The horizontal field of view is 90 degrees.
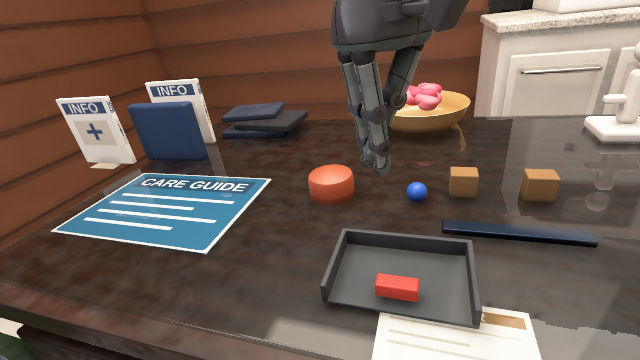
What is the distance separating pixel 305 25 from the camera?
7.502ft

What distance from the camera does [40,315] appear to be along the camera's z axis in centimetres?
50.3

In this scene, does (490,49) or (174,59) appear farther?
(174,59)

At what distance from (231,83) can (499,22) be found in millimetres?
2026

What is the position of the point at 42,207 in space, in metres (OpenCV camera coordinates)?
(-1.728, 0.171, 1.980)

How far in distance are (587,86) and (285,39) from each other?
1853mm

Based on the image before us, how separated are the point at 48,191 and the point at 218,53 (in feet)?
5.036

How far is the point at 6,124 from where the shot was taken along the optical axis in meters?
1.794

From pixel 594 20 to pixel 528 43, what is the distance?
0.215m

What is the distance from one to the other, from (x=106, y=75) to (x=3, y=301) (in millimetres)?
2287

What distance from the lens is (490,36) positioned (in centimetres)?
160.3

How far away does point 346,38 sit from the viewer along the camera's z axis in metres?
0.243

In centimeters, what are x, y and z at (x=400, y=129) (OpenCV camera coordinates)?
(23.2, -14.6, 91.8)

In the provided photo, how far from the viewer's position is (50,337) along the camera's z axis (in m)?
0.596

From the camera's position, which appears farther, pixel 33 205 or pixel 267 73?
pixel 267 73

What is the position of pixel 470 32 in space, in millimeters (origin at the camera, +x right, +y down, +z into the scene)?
(950, -931, 2007)

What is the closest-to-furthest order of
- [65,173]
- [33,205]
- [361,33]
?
1. [361,33]
2. [33,205]
3. [65,173]

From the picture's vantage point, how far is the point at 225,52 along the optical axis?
257.6 cm

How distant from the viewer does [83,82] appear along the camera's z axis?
85.83 inches

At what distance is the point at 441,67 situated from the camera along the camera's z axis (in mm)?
2153

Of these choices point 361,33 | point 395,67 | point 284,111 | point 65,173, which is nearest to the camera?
point 361,33

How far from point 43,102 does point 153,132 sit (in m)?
1.587

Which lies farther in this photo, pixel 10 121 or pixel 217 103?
pixel 217 103
